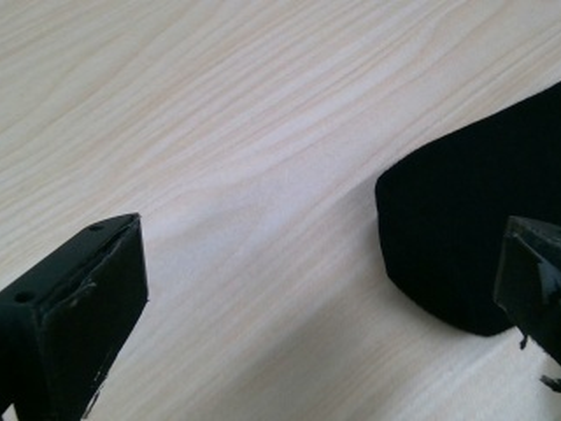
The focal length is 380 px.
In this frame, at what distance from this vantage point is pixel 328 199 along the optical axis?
171mm

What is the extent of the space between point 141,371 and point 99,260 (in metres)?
0.094

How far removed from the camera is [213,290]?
0.520 feet

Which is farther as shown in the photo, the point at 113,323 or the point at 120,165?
the point at 120,165

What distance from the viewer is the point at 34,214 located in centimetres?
17.7

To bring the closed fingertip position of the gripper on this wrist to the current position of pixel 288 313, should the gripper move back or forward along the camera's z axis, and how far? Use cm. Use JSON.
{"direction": "forward", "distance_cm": 4.0}

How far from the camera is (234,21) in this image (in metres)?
0.216

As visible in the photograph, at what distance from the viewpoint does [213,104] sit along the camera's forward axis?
194 mm

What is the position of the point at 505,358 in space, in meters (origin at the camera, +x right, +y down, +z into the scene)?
(0.086, 0.056, 0.142)

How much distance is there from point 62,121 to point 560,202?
24.0cm

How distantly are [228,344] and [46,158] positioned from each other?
0.129 meters

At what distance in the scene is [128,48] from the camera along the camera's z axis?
0.213 metres

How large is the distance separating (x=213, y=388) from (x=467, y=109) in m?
0.170

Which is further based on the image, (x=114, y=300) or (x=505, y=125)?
(x=505, y=125)

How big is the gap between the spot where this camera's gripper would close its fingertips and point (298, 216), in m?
0.055

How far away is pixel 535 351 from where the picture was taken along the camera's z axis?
142 mm

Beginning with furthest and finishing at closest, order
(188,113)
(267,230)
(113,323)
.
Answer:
(188,113) > (267,230) > (113,323)

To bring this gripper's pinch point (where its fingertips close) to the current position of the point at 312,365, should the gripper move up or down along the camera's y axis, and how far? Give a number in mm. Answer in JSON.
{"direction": "down", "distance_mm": 52}

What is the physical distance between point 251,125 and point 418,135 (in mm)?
80

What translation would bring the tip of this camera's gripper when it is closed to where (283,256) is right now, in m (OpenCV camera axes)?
(-0.010, 0.012, 0.049)

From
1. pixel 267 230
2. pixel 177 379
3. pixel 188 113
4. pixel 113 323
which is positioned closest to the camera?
pixel 113 323

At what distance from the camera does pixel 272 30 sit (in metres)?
0.211

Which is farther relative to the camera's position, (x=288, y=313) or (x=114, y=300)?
(x=288, y=313)

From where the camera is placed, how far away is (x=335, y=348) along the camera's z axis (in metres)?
0.147

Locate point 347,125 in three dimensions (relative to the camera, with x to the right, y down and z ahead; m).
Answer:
(0.033, -0.041, 0.185)

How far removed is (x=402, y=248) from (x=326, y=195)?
4.0 cm

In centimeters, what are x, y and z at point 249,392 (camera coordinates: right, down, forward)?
(-1.2, 6.9, 14.3)
